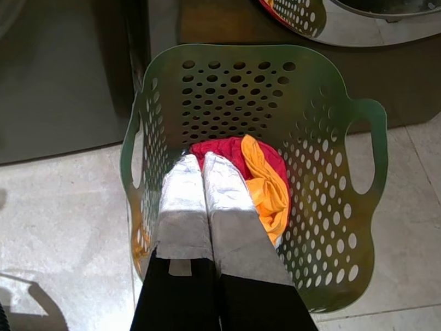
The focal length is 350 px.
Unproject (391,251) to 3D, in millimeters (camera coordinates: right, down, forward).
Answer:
(350, 179, 777)

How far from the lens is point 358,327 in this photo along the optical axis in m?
0.697

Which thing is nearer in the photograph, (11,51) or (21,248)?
(11,51)

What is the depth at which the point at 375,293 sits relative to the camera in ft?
2.399

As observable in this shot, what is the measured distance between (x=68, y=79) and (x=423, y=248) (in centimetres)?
77.9

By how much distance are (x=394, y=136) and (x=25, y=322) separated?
910 mm

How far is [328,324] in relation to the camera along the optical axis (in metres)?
0.692

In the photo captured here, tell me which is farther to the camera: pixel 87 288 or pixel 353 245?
pixel 87 288

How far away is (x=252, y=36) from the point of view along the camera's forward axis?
0.534 metres

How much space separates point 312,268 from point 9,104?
0.580m

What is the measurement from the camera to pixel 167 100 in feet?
1.994

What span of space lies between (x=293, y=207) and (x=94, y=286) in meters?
0.411

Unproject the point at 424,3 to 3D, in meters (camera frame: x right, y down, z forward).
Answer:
(0.276, -0.221, 0.533)

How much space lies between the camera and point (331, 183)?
0.545 m

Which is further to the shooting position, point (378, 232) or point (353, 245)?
point (378, 232)

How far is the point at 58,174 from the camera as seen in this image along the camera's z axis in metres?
0.756

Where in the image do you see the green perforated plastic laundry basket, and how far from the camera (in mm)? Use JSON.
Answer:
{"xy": [334, 162], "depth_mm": 536}

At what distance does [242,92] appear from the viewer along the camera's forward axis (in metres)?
0.633
